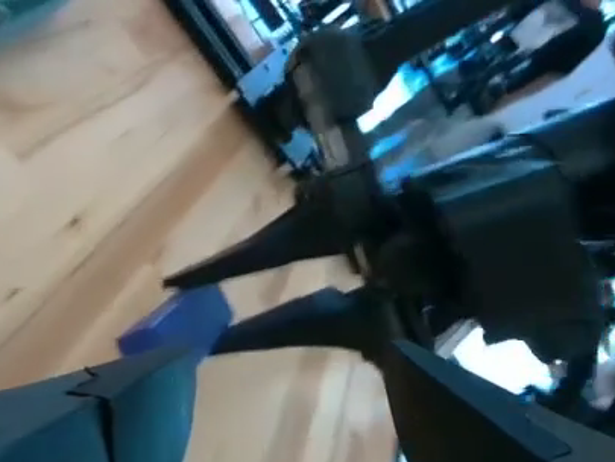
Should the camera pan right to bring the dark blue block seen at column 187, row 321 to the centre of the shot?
No
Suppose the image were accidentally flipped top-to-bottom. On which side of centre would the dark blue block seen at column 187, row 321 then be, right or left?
Left
